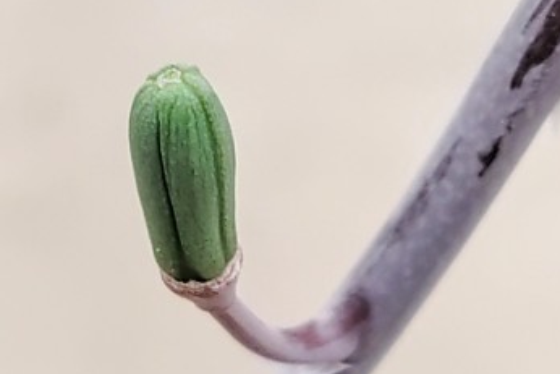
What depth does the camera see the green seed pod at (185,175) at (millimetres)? 159
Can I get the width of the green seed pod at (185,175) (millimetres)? 6
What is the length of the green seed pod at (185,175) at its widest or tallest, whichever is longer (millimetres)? 14
